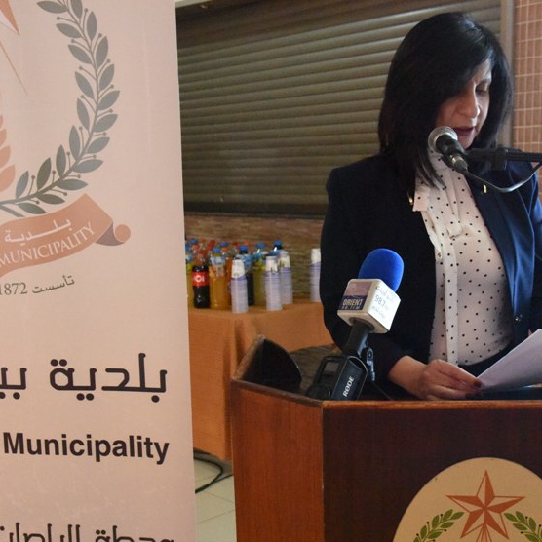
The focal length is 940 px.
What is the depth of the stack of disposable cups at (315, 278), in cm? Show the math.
Edge pixels: (315, 247), (314, 302)
True size across the view ≈ 27.9 cm
Size in the image = √((315 − 314)² + (302 − 247)²) = 55 px
Depth = focal length × true size / size in the image = 940 × 27.9 / 55 = 476.8 cm
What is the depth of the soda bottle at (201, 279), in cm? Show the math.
Edge pixels: (198, 249), (201, 308)
True size across the view ≈ 29.4 cm
Size in the image = √((201 − 198)² + (308 − 249)²) = 59 px
Depth = focal length × true size / size in the image = 940 × 29.4 / 59 = 468.4 cm
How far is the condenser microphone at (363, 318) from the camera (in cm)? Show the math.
Edge pixels: (390, 249), (333, 400)
True size across the view ≈ 25.2 cm
Size in the image = √((390 − 333)² + (400 − 249)²) = 161 px
Depth = focal length × true size / size in the image = 940 × 25.2 / 161 = 147.1 cm
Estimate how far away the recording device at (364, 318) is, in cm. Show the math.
Edge pixels: (390, 249), (334, 400)
True size across the view ≈ 25.2 cm
Size in the image = √((390 − 334)² + (400 − 249)²) = 161 px
Depth = focal length × true size / size in the image = 940 × 25.2 / 161 = 147.1 cm
